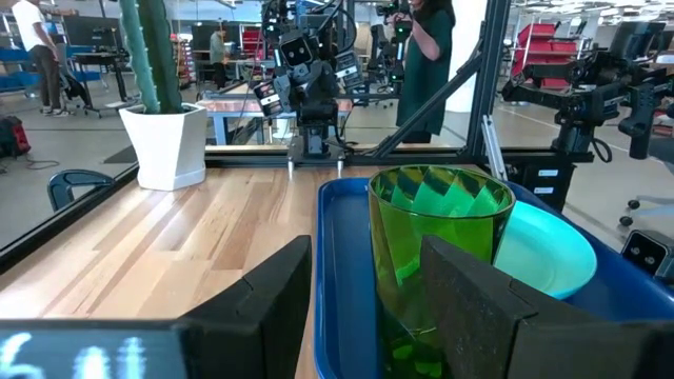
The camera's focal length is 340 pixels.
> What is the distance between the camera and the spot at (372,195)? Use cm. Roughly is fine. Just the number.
20
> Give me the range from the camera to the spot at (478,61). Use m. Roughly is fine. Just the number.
0.70
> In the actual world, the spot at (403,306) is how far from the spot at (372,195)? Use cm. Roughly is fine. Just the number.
8
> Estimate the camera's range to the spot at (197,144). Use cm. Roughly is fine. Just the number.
64
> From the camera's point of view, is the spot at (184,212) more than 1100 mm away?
No
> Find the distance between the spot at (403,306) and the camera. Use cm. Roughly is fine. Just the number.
21
